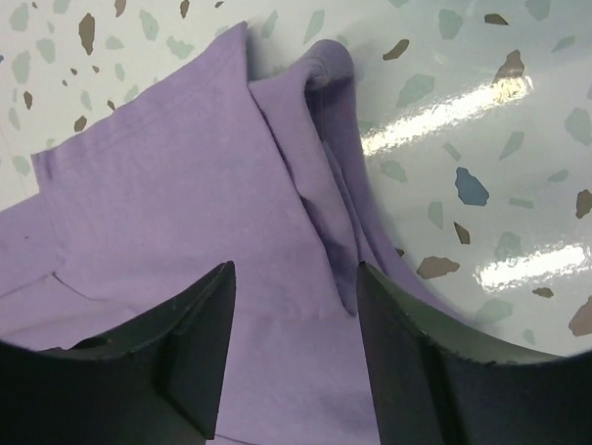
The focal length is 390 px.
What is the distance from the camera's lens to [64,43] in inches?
10.36

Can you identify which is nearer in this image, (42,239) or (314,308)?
(314,308)

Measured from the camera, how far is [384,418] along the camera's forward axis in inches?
4.13

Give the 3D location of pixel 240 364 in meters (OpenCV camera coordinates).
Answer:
(-0.037, 0.093, 0.253)

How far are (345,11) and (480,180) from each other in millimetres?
110

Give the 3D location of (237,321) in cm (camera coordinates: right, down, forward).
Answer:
(-3.8, 6.3, 24.8)

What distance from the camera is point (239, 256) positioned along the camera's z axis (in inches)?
8.95

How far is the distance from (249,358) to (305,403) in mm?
46

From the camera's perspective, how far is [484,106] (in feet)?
0.599

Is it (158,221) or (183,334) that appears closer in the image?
(183,334)

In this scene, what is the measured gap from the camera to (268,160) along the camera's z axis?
0.206m

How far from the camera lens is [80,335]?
297 millimetres

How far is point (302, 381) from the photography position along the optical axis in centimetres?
23.9

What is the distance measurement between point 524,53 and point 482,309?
124 mm

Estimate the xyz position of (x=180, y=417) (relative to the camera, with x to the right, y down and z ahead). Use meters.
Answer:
(-0.025, 0.042, 0.083)

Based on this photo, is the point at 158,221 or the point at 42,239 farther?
the point at 42,239

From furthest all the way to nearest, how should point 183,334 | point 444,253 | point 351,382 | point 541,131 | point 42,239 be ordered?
point 42,239, point 351,382, point 444,253, point 541,131, point 183,334

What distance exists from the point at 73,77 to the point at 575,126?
0.300 m

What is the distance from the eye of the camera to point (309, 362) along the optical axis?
0.235 m

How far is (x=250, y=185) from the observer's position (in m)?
0.215

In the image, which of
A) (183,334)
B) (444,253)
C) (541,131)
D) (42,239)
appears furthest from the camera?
(42,239)

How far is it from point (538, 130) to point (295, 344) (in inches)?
6.86

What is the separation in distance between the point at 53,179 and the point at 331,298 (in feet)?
0.735
